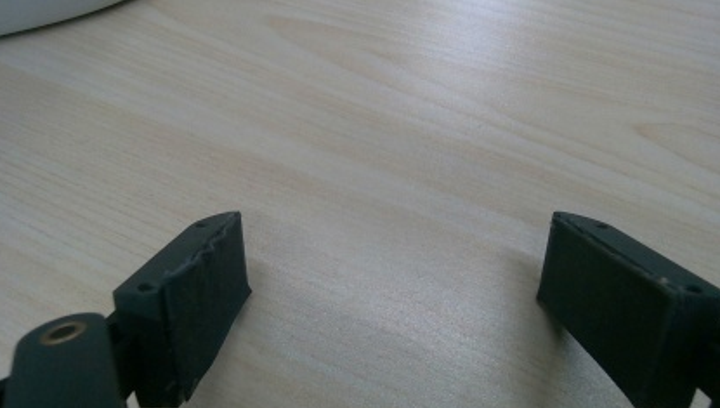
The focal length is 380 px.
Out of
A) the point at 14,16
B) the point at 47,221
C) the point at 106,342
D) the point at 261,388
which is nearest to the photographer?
the point at 106,342

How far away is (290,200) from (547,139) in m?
0.090

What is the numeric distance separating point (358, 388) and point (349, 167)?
6.6 cm

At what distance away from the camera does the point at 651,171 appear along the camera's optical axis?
4.93 inches

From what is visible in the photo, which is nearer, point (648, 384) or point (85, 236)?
point (648, 384)

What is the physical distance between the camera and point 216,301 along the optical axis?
7.4 cm

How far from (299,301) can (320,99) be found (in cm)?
7.3

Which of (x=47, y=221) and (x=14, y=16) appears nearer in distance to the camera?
(x=47, y=221)

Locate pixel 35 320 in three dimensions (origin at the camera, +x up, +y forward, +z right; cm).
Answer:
(-3.2, 10.1, -8.8)

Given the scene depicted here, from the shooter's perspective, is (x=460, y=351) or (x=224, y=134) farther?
(x=224, y=134)

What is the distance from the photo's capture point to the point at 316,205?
0.118 meters

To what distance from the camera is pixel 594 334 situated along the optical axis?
0.073 meters

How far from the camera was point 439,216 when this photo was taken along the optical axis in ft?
0.384

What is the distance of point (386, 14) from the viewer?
16.1cm

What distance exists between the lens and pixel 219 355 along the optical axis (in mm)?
98

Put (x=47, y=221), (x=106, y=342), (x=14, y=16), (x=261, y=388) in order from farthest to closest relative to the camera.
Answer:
(x=14, y=16) > (x=47, y=221) > (x=261, y=388) > (x=106, y=342)

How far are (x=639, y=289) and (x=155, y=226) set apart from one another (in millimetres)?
121

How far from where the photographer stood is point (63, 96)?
13.8 cm

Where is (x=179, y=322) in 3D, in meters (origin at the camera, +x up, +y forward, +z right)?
(-0.020, 0.062, -0.030)

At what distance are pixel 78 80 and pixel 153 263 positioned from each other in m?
0.119

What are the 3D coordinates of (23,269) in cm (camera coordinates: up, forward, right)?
(-1.9, 10.8, -9.7)

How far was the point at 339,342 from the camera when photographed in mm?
100

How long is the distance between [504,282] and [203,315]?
0.261ft
